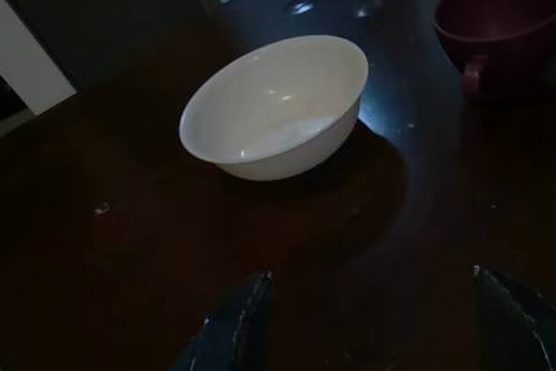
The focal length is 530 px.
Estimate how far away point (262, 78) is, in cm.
45.2
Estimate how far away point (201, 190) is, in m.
0.43
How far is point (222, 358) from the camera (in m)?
0.08
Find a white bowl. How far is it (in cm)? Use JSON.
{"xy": [276, 104], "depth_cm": 45.2}
